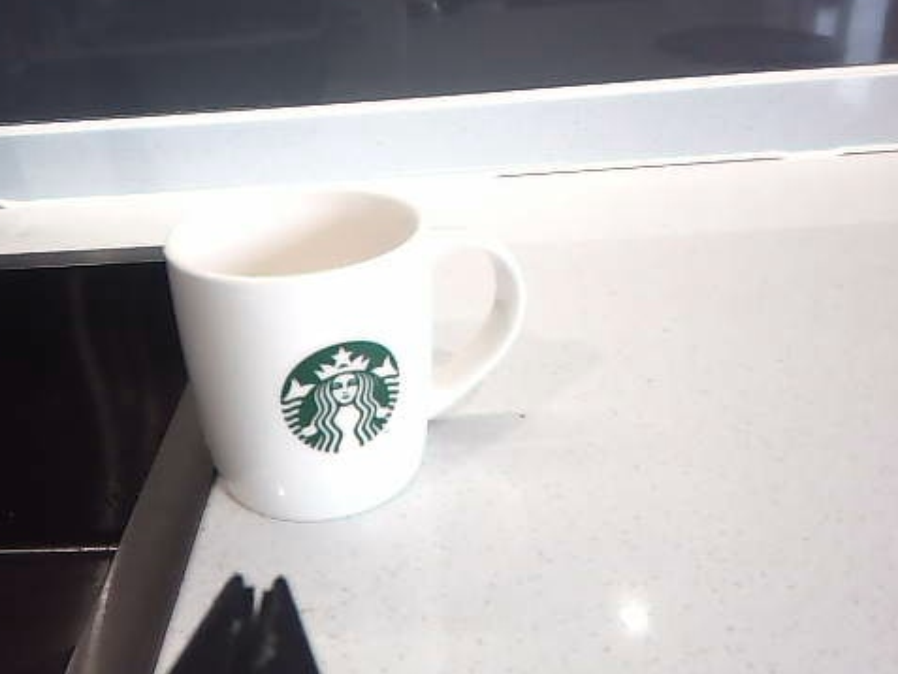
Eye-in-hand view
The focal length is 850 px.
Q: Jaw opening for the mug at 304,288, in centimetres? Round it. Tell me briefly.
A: The mug at 304,288 measures 12 centimetres across.
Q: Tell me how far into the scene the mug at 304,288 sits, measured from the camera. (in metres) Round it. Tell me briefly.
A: Relative to the camera, the mug at 304,288 sits at a depth of 0.24 metres.
